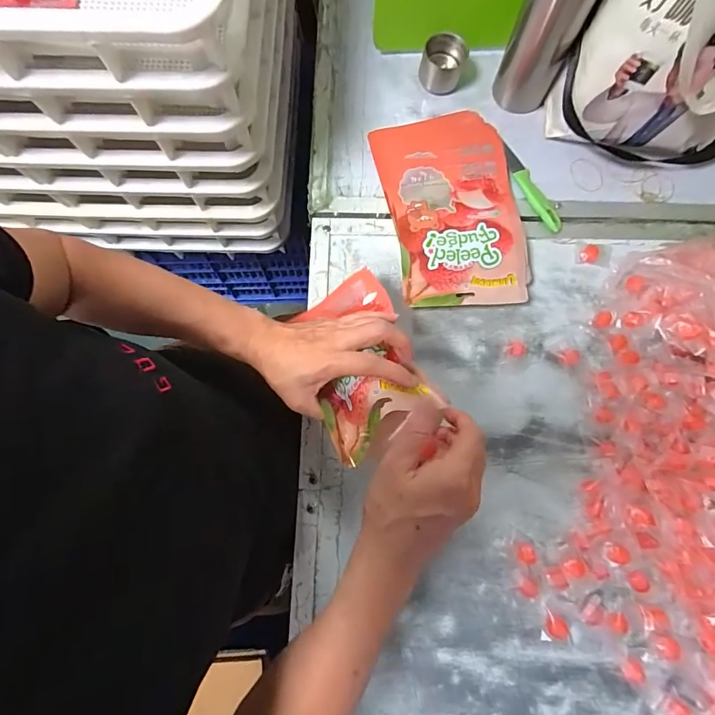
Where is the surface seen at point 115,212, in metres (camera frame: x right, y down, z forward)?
(-0.376, -0.227, 0.638)

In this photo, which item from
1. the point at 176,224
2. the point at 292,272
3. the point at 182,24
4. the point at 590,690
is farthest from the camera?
the point at 292,272

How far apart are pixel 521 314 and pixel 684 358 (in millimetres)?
194

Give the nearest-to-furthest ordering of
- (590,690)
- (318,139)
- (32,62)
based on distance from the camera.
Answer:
1. (32,62)
2. (590,690)
3. (318,139)

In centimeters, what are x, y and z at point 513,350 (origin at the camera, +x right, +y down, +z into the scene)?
(19.3, -1.0, 53.2)

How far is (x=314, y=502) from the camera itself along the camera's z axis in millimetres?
502

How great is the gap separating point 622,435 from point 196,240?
69.6 cm

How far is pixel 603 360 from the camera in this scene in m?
0.541

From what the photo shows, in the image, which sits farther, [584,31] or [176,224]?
[176,224]

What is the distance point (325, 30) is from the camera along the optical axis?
63.3 centimetres

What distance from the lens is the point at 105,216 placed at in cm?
64.0

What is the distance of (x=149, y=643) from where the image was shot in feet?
1.023

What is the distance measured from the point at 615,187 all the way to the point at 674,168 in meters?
0.093

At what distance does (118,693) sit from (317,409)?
0.802ft

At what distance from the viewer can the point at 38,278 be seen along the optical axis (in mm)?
376

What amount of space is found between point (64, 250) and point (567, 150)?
2.103ft

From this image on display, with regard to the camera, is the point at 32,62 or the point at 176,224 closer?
the point at 32,62

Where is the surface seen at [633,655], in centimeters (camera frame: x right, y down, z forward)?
(29.1, 31.3, 47.3)

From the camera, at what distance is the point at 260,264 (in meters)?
0.977

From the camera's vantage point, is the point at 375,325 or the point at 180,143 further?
the point at 180,143

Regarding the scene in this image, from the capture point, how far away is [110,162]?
1.688ft

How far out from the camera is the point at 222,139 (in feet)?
1.630

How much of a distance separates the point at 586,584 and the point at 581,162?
53.8cm
